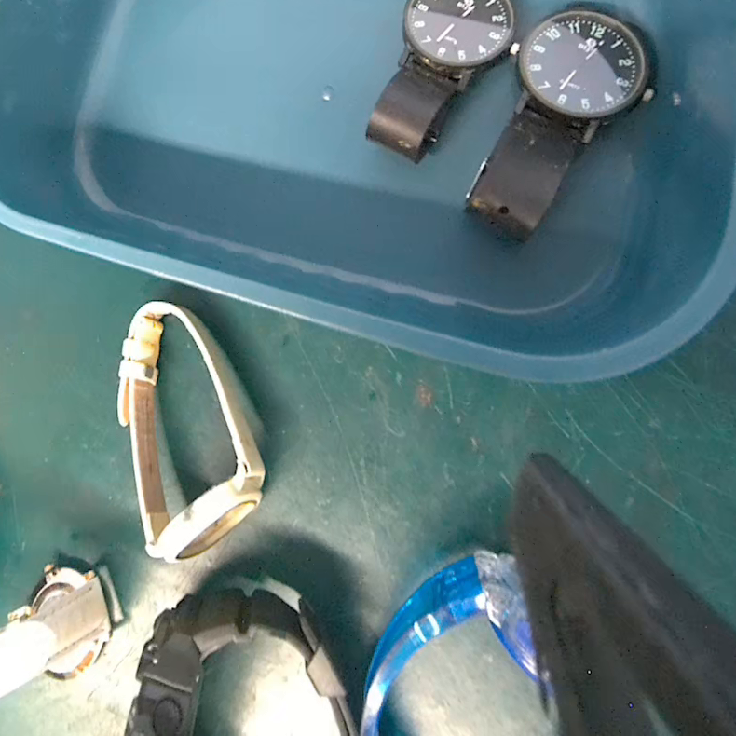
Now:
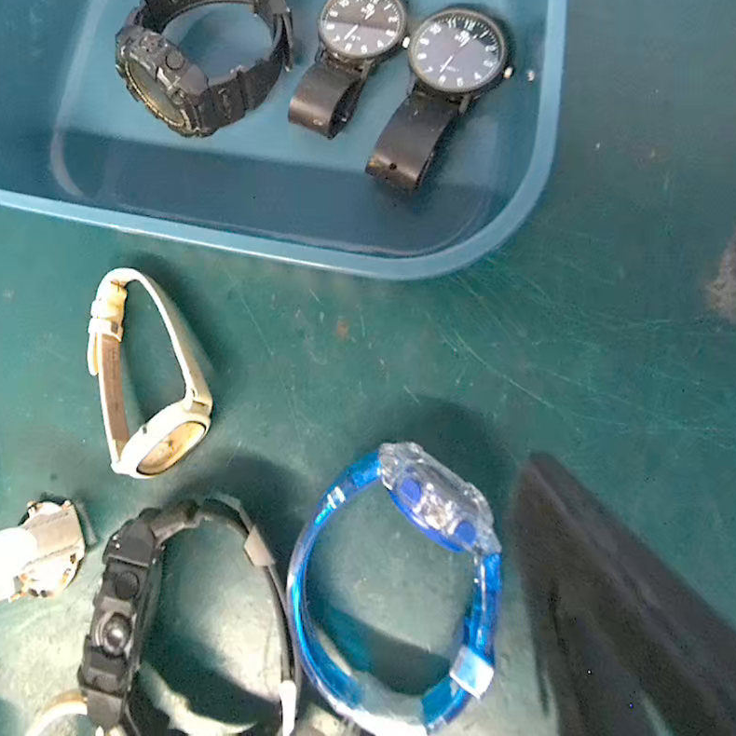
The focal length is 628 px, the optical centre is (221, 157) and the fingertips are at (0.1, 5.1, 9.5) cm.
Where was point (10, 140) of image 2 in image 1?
[29, 139]
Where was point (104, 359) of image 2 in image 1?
[137, 409]
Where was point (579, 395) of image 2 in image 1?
[729, 509]
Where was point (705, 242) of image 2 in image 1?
out of view
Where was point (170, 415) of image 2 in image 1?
[218, 498]
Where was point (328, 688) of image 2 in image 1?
out of view
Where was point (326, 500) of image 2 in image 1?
[410, 620]
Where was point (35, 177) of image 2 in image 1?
[58, 183]
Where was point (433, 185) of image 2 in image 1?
[549, 232]
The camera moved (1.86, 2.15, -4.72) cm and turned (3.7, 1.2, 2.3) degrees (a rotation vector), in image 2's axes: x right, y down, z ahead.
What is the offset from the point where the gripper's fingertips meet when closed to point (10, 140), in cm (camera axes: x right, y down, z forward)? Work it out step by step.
Match in image 1: (29, 139)
Lens distortion: small
Corrected for the turn = (29, 139) rotated by (-3.7, -1.2, -2.3) degrees = (15, 188)
Shift in y = 188 - 140 = 48 px
Pixels from centre = 188 - 157 = 31 px
Depth = (focal length * move down - pixels from centre * move ahead) / shift = (628 * 2.15 - 31 * (-4.72)) / 48 = (1350.2 - (-146.32)) / 48 = 1496.52 / 48 = 31.2 cm
Right of the camera = (x - centre x) * depth / focal length = (10 - 221) * 31.2 / 628 = -10.5 cm
Down from the camera = (y - centre y) * depth / focal length = (140 - 157) * 31.2 / 628 = -0.8 cm
Offset = (right, down, depth) - fingertips = (-10.5, -0.8, 31.2) - (0.1, 5.1, 9.5) = (-10.6, -5.9, 21.7) cm
Between the fingers? no
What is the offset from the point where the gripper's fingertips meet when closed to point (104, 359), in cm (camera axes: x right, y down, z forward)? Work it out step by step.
Match in image 1: (137, 409)
Lens distortion: small
Corrected for the turn = (137, 409) rotated by (-3.7, -1.2, -2.3) degrees = (132, 462)
Shift in y = 462 - 359 = 103 px
Pixels from centre = 462 - 157 = 305 px
Depth = (focal length * move down - pixels from centre * move ahead) / shift = (628 * 2.15 - 305 * (-4.72)) / 103 = (1350.2 - (-1439.6)) / 103 = 2789.8 / 103 = 27.1 cm
Right of the camera: about -5.1 cm
Down from the camera: about 8.1 cm
Offset = (right, down, depth) - fingertips = (-5.1, 8.1, 27.1) - (0.1, 5.1, 9.5) = (-5.2, 3.0, 17.6) cm
Between the fingers? no
